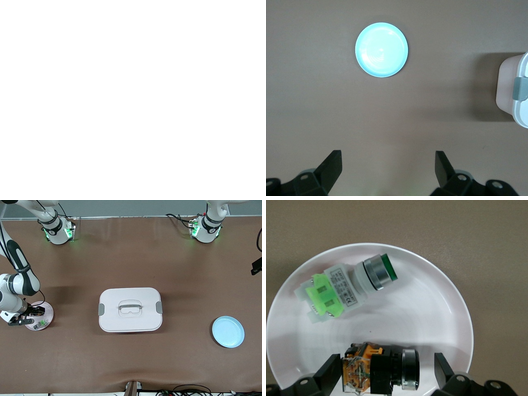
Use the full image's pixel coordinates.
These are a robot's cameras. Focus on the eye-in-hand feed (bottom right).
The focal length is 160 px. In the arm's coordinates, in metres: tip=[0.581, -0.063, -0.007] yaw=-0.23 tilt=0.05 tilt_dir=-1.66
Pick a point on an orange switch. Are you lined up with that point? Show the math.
Orange switch: at (380, 371)
Where the gripper would land: (387, 356)
Offset right in the image ≈ -0.005 m
Offset up in the image ≈ 0.003 m
Image right, in the arm's axes = (cos(yaw), sin(yaw)) = (cos(-0.23), sin(-0.23)) = (0.974, -0.228)
Image up, in the arm's axes = (-sin(yaw), cos(yaw)) = (0.228, 0.974)
Move = offset right · image right + offset up · image up = -0.005 · (0.974, -0.228) + 0.003 · (0.228, 0.974) = (-0.004, 0.004) m
Target = tip + move = (0.581, -0.063) + (-0.004, 0.004) = (0.577, -0.059) m
Distance to move = √((-0.004)² + 0.004²) = 0.006 m
Lined up (within 0.02 m)? 0.006 < 0.02, so yes
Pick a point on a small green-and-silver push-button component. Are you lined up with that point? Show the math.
Small green-and-silver push-button component: at (346, 289)
Where the gripper would land: (387, 356)
Offset right in the image ≈ -0.028 m
Offset up in the image ≈ 0.073 m
Image right, in the arm's axes = (cos(yaw), sin(yaw)) = (cos(-0.23), sin(-0.23)) = (0.974, -0.228)
Image up, in the arm's axes = (-sin(yaw), cos(yaw)) = (0.228, 0.974)
Move = offset right · image right + offset up · image up = -0.028 · (0.974, -0.228) + 0.073 · (0.228, 0.974) = (-0.011, 0.077) m
Target = tip + move = (0.581, -0.063) + (-0.011, 0.077) = (0.570, 0.014) m
Distance to move = √((-0.011)² + 0.077²) = 0.078 m
Lined up (within 0.02 m)? 0.078 ≥ 0.02, so no
